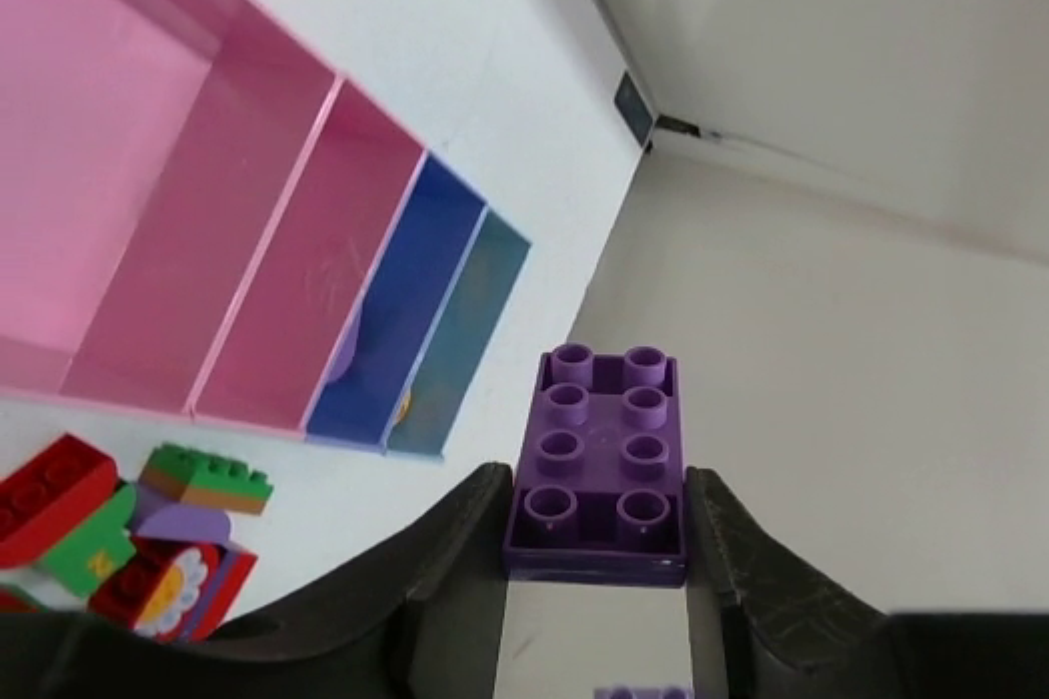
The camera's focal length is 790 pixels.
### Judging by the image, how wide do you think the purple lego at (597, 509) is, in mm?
It's about 31 millimeters across.

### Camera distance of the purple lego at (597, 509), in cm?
I'd say 14.3 centimeters.

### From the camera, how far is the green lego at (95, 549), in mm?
About 365 millimeters.

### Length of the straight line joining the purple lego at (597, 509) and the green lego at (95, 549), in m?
Straight line: 0.335 meters.

